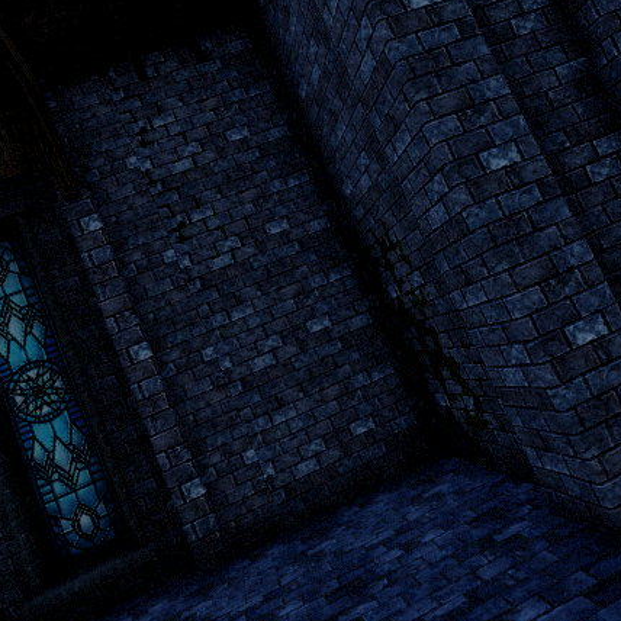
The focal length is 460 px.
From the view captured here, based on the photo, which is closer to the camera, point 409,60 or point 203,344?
point 409,60

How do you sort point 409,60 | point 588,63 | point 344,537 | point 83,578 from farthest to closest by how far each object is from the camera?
1. point 83,578
2. point 344,537
3. point 588,63
4. point 409,60

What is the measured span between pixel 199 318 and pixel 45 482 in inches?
121

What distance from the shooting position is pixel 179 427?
240 inches

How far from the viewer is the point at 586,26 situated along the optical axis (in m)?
4.30

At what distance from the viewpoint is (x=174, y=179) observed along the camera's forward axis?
664cm

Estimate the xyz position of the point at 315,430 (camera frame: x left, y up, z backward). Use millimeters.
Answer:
(-46, -1660, -6479)

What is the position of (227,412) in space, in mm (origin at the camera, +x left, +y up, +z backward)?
(1163, -1400, -6299)

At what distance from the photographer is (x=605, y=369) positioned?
3.67 meters

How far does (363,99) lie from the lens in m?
4.47

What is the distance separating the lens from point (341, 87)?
17.8 feet

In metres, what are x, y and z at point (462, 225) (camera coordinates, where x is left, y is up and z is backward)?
(-1.20, 0.68, -3.82)

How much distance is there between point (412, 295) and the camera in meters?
5.83

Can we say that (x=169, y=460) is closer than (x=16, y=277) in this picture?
Yes

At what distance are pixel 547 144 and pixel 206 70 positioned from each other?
200 inches

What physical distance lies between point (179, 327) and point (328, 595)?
12.2ft

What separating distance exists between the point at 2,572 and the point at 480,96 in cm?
760

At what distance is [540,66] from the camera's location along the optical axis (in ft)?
14.2

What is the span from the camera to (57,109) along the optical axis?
6.43 meters

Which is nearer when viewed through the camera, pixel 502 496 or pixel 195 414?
pixel 502 496

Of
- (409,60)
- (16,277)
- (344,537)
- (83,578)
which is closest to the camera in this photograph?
(409,60)

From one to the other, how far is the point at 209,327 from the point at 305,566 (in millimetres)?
3185

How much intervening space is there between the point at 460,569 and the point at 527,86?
4.18 m
